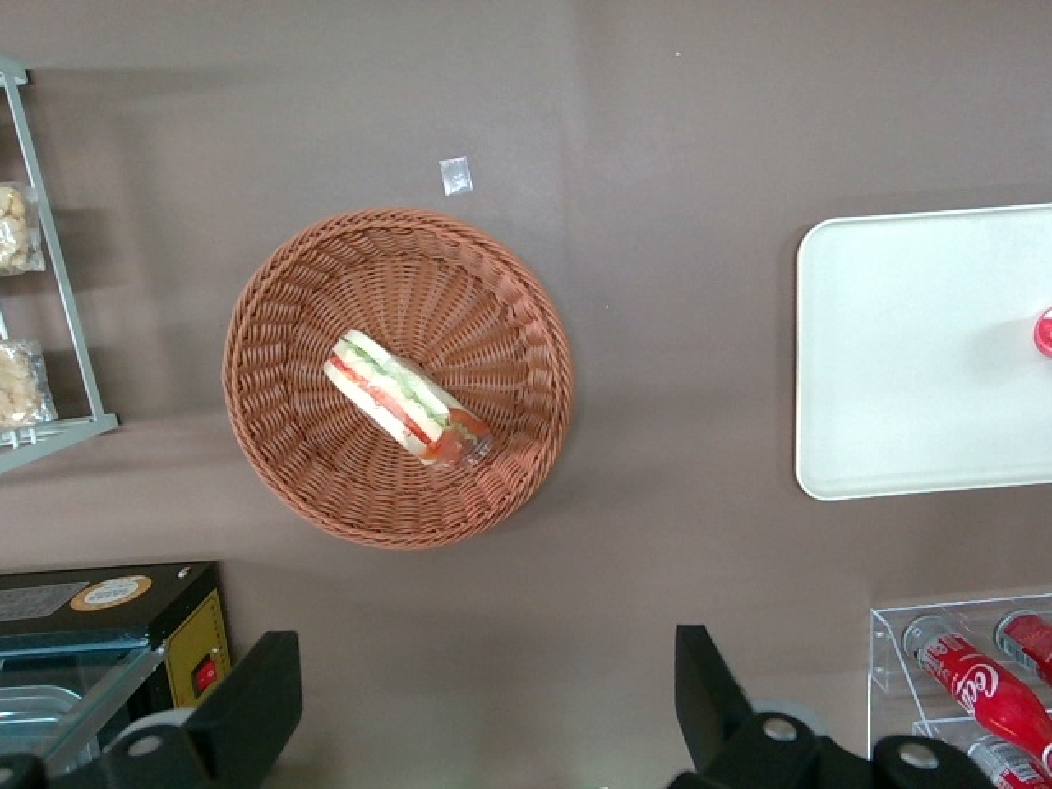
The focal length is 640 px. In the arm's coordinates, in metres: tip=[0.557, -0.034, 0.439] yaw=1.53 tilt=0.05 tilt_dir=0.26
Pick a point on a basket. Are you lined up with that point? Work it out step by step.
Basket: at (429, 286)
Spot straight below the gripper: (507, 361)
Error right in the image ≈ -0.069 m
Error up in the image ≈ 0.067 m
Image right, in the arm's axes = (cos(yaw), sin(yaw)) = (cos(1.53), sin(1.53)) = (0.041, 0.999)
Image up, in the arm's axes = (-sin(yaw), cos(yaw)) = (-0.999, 0.041)
Move = error right × image right + error up × image up = -0.069 × (0.041, 0.999) + 0.067 × (-0.999, 0.041) = (-0.070, -0.066) m
New position = tip + move = (0.557, -0.034) + (-0.070, -0.066) = (0.487, -0.100) m
Length of the move = √((-0.070)² + (-0.066)²) = 0.096 m
Lined up (within 0.02 m)? 0.096 ≥ 0.02, so no
